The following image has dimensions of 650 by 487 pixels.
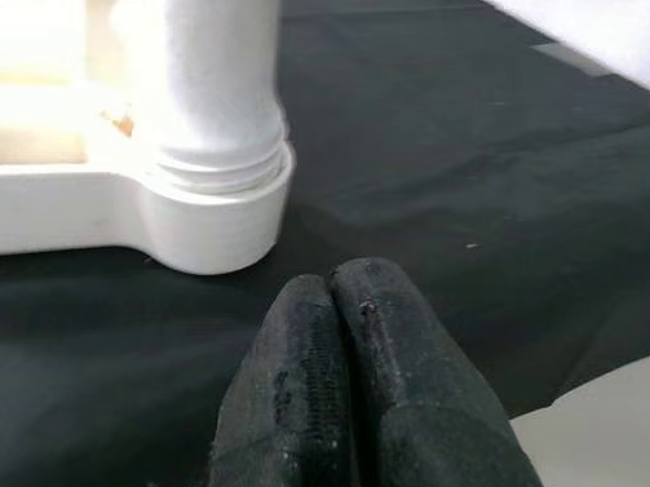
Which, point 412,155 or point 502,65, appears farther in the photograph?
point 502,65

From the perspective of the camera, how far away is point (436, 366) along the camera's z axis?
0.218ft

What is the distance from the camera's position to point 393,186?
0.266 metres

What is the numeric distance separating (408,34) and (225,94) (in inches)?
11.95

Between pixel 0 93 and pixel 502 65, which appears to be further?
pixel 502 65

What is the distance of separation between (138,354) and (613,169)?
0.280 meters

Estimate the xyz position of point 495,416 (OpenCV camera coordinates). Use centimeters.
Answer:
(2.0, 2.0, 6.3)

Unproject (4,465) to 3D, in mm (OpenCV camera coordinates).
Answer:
(-88, 61, 142)

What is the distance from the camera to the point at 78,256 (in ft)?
0.658

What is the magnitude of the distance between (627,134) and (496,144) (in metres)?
0.105

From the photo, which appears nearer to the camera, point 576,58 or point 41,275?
point 41,275

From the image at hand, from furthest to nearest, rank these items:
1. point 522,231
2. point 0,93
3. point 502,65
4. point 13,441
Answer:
point 502,65
point 522,231
point 0,93
point 13,441

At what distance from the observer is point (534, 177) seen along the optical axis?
29.3 centimetres

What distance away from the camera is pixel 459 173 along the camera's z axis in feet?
0.935

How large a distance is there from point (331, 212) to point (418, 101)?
0.458 feet

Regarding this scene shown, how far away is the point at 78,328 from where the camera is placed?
17.7 cm

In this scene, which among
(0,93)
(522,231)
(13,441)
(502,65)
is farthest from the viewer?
(502,65)

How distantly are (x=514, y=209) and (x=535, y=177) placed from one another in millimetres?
37

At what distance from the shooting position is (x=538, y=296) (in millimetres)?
237

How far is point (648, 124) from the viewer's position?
371mm

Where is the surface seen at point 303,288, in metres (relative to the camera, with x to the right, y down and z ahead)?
(-0.003, 0.007, 0.084)

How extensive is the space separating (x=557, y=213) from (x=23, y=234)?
24.4 centimetres

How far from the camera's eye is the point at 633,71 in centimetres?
43.0
